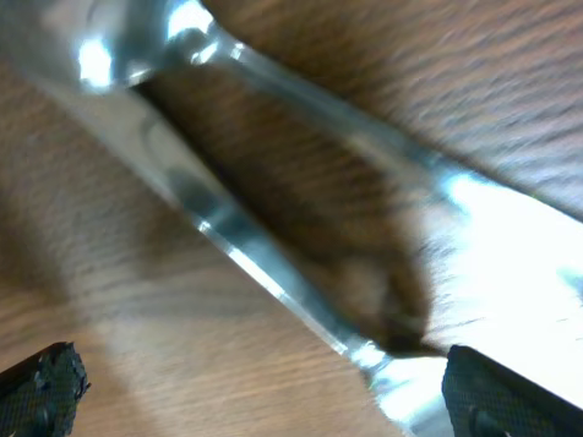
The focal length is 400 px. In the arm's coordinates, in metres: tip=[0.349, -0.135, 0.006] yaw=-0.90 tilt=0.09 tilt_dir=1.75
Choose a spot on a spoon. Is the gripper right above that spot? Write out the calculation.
Spoon: pixel (97, 44)
Going straight down, the gripper lands at: (262, 326)
Gap right in the picture ~ -0.036 m
Gap up in the picture ~ 0.071 m
Picture right, in the arm's axes = (cos(yaw), sin(yaw)) = (cos(-0.90), sin(-0.90)) = (0.622, -0.783)
Picture up, in the arm's axes = (-sin(yaw), cos(yaw)) = (0.783, 0.622)
Move = gap right * picture right + gap up * picture up = -0.036 * (0.622, -0.783) + 0.071 * (0.783, 0.622) = (0.033, 0.072) m
Target = tip + move = (0.349, -0.135) + (0.033, 0.072) = (0.382, -0.063) m
Length of the move = sqrt(0.033**2 + 0.072**2) = 0.079 m
Lined up (within 0.02 m)? 0.079 >= 0.02, so no
